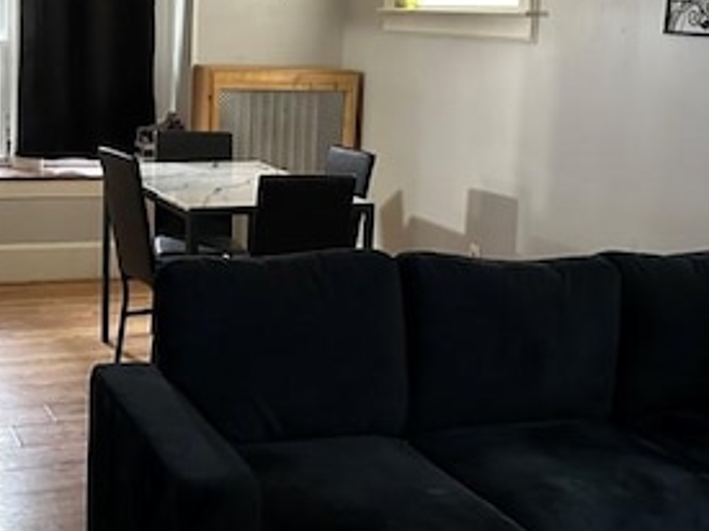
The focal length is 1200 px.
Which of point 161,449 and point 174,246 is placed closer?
point 161,449

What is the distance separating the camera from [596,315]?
324 centimetres

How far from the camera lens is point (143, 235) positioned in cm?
463

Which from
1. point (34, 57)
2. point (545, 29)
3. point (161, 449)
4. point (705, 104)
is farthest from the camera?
point (34, 57)

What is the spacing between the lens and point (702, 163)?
4232 millimetres

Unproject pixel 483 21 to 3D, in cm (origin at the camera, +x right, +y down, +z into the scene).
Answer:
(58, -110, 537)

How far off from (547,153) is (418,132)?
111 centimetres

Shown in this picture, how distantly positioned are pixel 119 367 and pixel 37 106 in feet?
12.2

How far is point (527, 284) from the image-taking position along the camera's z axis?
3.19 metres

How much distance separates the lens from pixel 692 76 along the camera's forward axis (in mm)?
4252

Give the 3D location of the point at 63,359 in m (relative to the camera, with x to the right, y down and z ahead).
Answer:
(-1.21, 0.39, 4.97)

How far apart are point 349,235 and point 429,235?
1437 millimetres

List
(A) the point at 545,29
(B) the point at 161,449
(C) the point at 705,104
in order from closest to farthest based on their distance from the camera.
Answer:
(B) the point at 161,449
(C) the point at 705,104
(A) the point at 545,29

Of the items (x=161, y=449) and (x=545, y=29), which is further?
(x=545, y=29)

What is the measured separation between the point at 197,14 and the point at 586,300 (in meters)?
3.74

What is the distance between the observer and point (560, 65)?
492 centimetres

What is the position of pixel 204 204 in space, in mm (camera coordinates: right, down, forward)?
(-567, -231, 4518)

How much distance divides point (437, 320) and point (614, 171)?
5.93 ft

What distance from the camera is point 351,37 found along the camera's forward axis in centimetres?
663

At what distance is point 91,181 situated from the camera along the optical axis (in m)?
6.32

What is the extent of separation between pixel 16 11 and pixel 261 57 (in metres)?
1.35

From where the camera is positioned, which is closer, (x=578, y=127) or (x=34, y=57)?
(x=578, y=127)

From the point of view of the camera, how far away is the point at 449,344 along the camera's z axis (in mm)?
3089
